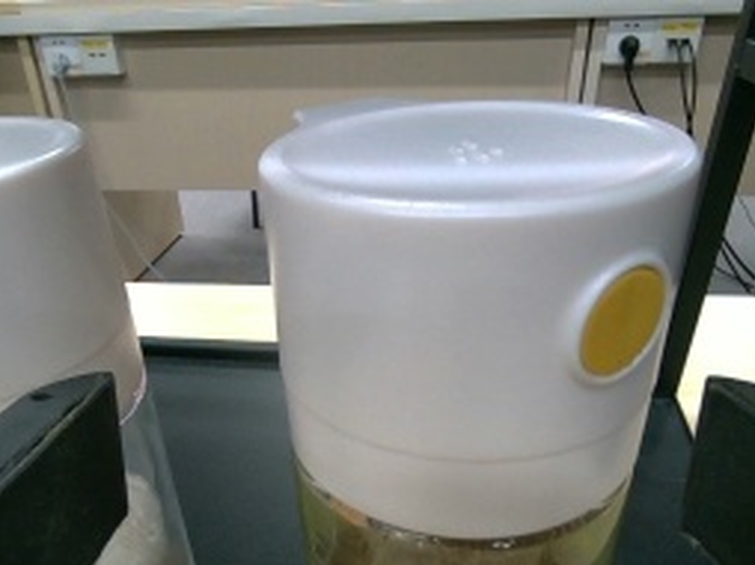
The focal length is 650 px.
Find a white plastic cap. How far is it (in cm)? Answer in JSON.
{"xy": [480, 221], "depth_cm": 6.9}
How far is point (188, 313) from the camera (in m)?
0.360
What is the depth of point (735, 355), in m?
0.300
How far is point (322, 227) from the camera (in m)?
0.076
